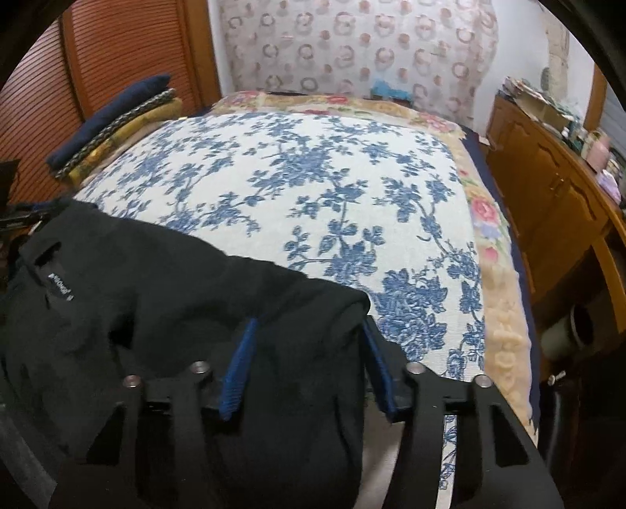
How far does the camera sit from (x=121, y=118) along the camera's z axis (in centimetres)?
27.9

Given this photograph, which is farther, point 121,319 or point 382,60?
point 382,60

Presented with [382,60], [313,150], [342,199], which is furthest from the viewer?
[382,60]

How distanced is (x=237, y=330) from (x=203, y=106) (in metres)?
1.55

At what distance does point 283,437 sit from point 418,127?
1221 mm

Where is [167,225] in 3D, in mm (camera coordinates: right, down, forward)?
(-113, -28, 172)

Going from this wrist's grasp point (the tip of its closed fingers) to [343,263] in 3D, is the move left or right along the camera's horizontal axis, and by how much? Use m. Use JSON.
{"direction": "right", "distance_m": 0.021}

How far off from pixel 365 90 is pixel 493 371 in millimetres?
1990

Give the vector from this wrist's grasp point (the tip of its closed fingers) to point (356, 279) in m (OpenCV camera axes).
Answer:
(0.027, -0.026, 0.004)

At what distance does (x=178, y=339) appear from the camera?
10.6cm

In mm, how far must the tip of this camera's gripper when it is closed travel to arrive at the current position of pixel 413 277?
67

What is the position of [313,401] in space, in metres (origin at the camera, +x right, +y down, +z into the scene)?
(0.003, 0.060, 0.090)

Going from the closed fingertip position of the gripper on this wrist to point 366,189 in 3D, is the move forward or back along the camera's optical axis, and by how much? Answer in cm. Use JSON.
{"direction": "forward", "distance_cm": 5.3}

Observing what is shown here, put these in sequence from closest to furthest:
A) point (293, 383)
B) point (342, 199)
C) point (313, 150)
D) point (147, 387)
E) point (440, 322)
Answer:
point (147, 387) → point (293, 383) → point (440, 322) → point (342, 199) → point (313, 150)

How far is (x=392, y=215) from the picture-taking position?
0.535 ft

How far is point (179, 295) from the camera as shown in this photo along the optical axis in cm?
11.8

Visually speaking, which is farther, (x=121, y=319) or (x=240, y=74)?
(x=240, y=74)

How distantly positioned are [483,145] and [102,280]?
2172 millimetres

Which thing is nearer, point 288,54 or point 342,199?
point 342,199

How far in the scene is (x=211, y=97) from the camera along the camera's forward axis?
1.74m

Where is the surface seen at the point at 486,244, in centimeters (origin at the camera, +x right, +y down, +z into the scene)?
(45.0, -4.0, 48.2)

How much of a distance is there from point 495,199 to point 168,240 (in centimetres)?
88.3

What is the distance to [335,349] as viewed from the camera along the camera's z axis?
10.2 cm

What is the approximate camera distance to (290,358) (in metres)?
0.10

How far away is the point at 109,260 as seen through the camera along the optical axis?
0.448 ft

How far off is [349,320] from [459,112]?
81.61 inches

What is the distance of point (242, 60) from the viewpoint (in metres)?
1.55
